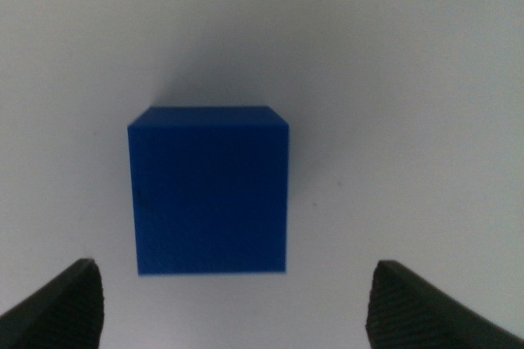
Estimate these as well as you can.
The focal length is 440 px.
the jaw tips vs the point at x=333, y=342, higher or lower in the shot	higher
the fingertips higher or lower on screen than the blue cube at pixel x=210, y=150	lower
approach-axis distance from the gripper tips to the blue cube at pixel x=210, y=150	2.3 cm
